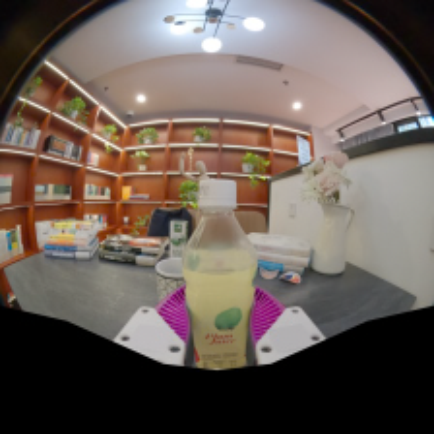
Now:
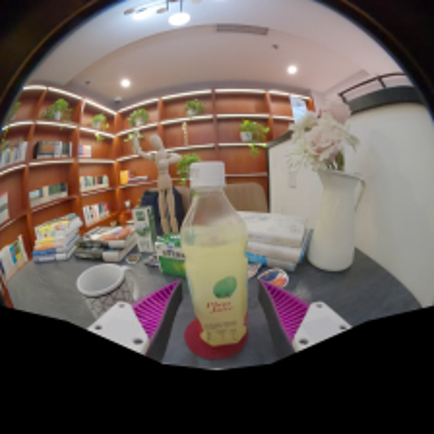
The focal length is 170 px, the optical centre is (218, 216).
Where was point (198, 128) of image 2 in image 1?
[203, 155]
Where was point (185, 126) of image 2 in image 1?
[191, 152]
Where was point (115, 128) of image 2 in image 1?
[123, 143]
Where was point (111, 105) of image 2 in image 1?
[123, 118]
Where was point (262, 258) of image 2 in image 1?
[280, 265]
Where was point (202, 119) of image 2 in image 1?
[208, 146]
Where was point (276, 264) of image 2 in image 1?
[289, 269]
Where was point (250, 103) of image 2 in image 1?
[254, 136]
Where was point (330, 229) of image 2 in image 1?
[328, 244]
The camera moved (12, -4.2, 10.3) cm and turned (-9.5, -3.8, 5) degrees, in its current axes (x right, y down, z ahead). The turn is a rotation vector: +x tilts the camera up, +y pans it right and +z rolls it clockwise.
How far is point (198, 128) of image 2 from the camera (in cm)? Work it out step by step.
Match in image 1: (203, 155)
Lens distortion: too large to triangulate
Depth by eye ~ 221.1 cm
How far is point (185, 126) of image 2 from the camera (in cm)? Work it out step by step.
Match in image 1: (191, 152)
Lens distortion: too large to triangulate
Depth by eye ~ 212.1 cm
